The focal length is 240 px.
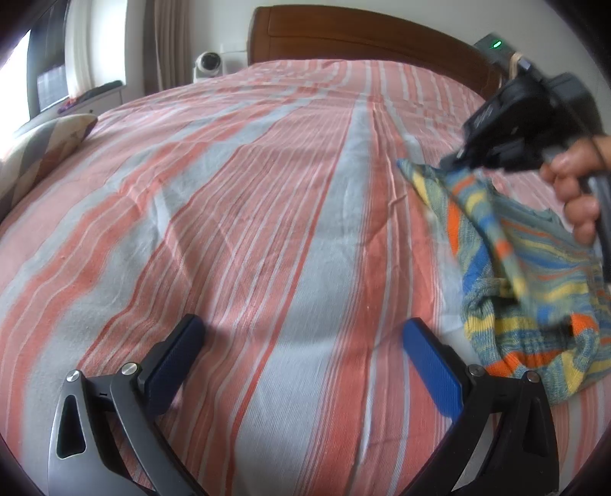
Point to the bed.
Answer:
(267, 190)

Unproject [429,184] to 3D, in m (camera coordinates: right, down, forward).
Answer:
(0.107, -0.057, 0.172)

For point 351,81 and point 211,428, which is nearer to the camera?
point 211,428

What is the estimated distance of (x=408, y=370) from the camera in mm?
94

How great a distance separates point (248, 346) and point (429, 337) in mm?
80

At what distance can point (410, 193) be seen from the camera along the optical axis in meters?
0.18

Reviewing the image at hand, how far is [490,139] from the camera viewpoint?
0.469 feet

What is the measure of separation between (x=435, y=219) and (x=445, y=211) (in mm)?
14

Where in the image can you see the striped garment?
[535,274]

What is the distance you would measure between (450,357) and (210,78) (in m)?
2.17

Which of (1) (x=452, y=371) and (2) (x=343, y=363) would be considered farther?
(2) (x=343, y=363)

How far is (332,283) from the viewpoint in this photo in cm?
12.3

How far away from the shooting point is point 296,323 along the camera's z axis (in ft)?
0.35

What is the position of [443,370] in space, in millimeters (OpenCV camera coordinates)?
(50, 42, 65)

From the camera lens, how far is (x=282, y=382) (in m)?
0.09

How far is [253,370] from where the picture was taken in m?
0.09

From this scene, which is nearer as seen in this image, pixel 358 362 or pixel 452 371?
pixel 452 371

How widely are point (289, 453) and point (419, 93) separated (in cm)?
130.2

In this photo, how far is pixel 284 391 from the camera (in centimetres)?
8.7
